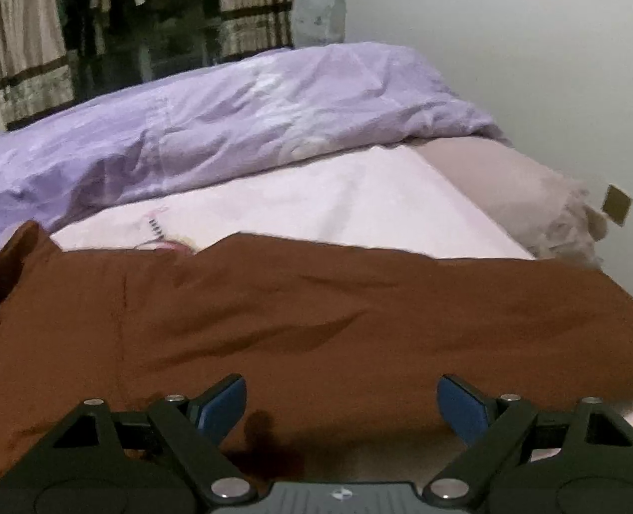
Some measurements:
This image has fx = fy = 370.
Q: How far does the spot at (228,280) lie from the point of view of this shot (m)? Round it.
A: 0.27 m
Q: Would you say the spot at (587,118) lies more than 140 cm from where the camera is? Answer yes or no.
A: No
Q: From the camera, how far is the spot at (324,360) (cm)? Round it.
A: 20 cm
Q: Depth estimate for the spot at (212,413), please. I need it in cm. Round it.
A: 10 cm
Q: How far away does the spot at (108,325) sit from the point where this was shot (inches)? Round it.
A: 10 in
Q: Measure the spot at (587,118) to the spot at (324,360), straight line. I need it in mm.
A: 1059 mm
